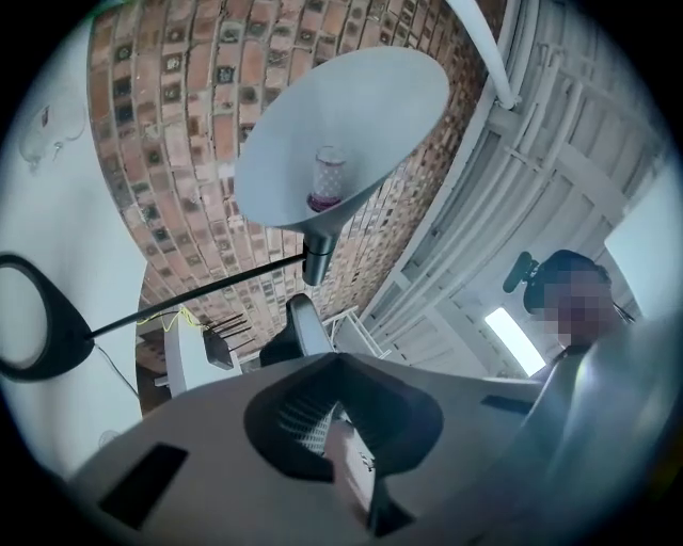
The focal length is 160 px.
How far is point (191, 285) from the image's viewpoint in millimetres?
540

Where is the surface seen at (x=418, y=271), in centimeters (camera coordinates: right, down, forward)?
(116.3, 2.3, 219.8)

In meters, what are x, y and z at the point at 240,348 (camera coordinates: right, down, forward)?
(-0.824, 0.663, 1.162)

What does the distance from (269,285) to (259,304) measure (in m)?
0.17

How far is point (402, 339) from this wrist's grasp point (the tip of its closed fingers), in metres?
3.29

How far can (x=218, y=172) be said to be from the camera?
35.5 cm

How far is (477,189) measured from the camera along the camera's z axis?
1.29 meters

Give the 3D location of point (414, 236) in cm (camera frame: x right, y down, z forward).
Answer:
(73.4, -32.6, 145.9)

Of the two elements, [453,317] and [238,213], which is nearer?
[238,213]

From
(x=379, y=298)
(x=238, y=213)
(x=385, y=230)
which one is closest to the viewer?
(x=238, y=213)

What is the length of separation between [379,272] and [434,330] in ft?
5.01

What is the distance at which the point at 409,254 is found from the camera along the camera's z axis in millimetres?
1737

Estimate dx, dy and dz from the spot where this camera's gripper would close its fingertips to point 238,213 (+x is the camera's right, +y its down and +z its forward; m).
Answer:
(-0.349, -0.245, 0.374)

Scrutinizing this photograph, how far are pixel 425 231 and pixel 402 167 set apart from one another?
984 mm

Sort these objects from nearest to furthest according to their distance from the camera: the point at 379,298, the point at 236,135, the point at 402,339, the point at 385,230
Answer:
1. the point at 236,135
2. the point at 385,230
3. the point at 379,298
4. the point at 402,339

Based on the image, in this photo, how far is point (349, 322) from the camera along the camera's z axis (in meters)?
1.82

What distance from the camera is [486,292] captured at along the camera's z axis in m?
1.47

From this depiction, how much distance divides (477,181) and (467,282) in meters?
1.14

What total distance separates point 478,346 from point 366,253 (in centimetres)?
180.4

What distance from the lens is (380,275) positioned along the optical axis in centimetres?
169.7

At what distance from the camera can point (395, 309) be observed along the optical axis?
87.84 inches

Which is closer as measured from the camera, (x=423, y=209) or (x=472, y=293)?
(x=423, y=209)

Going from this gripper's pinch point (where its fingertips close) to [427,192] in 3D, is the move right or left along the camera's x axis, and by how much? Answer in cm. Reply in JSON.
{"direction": "right", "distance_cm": 64.0}

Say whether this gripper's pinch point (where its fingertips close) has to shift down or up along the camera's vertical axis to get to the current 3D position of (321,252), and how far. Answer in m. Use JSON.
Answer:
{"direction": "up", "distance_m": 0.079}

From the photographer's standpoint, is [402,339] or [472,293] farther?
[402,339]

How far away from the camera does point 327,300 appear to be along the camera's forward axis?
138.9cm

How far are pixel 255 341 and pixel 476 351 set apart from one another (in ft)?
7.59
